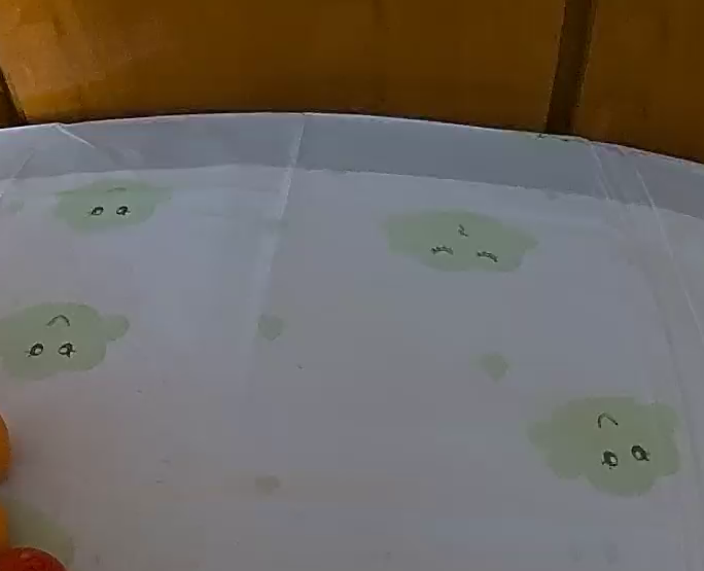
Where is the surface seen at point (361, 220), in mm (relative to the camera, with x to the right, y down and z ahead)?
(5, -33, 316)

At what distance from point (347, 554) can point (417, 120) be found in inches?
10.76

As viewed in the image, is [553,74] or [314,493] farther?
[553,74]

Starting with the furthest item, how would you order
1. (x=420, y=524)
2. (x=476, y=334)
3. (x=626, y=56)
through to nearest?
(x=626, y=56) > (x=476, y=334) > (x=420, y=524)

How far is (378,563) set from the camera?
0.20 meters

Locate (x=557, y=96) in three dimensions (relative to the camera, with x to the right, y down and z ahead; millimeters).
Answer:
(138, -129, 392)

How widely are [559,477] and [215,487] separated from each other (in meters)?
0.13

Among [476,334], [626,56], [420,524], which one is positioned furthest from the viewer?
[626,56]

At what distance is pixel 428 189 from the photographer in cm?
33.6

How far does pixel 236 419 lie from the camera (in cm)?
23.2

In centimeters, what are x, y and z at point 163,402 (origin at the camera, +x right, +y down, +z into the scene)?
(-7.4, 4.5, 23.6)

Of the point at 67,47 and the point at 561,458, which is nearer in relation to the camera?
the point at 561,458

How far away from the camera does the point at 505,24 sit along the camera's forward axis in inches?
14.30

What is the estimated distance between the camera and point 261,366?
250mm

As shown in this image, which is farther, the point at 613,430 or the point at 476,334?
the point at 476,334

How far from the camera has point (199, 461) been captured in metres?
0.22

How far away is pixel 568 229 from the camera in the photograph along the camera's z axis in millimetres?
321

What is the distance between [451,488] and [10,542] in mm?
162

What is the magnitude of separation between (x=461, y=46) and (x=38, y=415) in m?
0.32

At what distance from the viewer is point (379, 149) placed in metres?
0.36

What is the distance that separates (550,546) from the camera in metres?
0.20

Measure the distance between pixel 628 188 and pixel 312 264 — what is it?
20.2 centimetres

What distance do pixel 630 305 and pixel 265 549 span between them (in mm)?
204
